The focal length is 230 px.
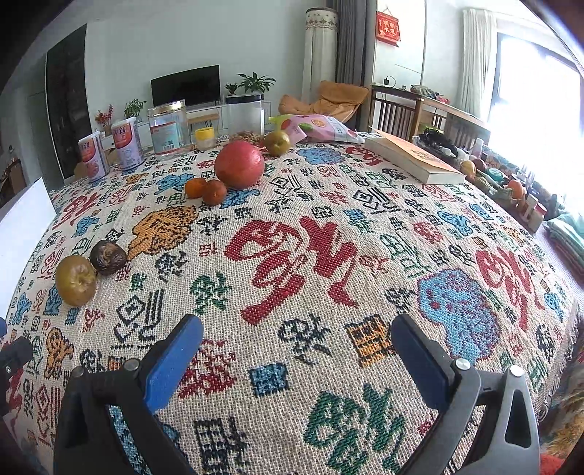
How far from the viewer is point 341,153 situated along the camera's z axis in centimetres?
41.6

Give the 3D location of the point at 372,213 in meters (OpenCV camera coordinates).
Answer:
(0.093, -0.045, 0.256)

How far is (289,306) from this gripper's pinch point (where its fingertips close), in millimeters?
33

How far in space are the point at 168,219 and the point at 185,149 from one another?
0.29 metres

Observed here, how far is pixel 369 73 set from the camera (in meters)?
1.71

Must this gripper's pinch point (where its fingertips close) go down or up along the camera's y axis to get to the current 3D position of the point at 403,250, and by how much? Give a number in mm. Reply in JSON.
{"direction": "up", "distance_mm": 37}

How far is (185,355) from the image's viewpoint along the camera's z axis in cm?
8.3

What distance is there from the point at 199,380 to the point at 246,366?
0.108 ft

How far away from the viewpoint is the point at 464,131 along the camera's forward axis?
6.654 ft

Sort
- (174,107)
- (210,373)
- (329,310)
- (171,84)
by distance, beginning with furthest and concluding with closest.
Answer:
1. (171,84)
2. (174,107)
3. (329,310)
4. (210,373)

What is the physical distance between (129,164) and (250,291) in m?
0.46

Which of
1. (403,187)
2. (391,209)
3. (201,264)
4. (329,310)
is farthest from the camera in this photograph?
(403,187)

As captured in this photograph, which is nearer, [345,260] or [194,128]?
[345,260]

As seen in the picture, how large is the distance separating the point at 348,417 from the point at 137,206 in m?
0.35

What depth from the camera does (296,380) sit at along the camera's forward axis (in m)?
0.12

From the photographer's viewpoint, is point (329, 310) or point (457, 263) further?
point (457, 263)

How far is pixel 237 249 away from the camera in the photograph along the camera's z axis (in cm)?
20.6

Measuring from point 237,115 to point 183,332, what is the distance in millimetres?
460

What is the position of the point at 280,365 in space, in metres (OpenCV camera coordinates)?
(-0.009, 0.072, 0.128)

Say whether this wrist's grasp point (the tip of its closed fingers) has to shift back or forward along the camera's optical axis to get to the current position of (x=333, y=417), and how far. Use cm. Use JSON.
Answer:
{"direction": "back", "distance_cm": 2.6}

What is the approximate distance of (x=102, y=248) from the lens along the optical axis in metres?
0.16

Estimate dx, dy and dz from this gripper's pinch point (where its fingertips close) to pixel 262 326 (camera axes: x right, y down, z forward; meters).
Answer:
(-0.023, 0.015, 0.019)

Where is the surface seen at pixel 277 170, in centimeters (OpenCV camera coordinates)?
(-2.7, -12.7, 33.8)

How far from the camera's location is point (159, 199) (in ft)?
0.91

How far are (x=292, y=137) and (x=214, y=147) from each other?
17.8 cm

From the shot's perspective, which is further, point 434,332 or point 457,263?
point 457,263

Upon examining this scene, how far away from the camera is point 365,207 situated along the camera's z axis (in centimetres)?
26.7
